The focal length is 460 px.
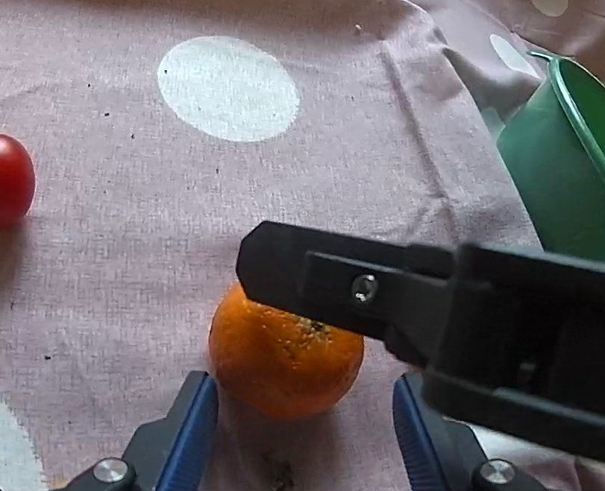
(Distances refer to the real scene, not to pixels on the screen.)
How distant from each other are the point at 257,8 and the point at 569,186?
180 mm

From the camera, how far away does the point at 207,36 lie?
208 millimetres

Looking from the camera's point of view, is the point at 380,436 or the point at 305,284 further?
the point at 380,436

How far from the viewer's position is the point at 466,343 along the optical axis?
43mm

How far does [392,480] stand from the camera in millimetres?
135

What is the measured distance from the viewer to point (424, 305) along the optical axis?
7.0 centimetres

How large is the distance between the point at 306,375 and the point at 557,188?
149 mm

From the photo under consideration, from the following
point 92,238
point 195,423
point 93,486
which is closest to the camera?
point 93,486

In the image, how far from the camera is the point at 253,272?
102 mm

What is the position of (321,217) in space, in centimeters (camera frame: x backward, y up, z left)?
(-18.0, 1.1, -0.8)

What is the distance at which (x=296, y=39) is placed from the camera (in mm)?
232

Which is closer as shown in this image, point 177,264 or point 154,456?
point 154,456

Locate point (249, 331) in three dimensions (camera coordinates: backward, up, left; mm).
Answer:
(-110, -21, 13)

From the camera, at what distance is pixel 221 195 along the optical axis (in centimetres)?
16.6

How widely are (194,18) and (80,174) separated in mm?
113

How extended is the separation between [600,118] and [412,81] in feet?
0.538

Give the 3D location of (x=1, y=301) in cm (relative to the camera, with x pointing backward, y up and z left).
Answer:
(-11.3, -1.5, 8.8)

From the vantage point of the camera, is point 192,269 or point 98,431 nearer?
point 98,431

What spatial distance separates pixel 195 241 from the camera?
15.2 centimetres

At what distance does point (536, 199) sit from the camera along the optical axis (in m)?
0.196

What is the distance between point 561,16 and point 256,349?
1.961ft

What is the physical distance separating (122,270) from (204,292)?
2.7cm

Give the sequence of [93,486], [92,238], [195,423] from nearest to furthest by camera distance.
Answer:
[93,486] → [195,423] → [92,238]
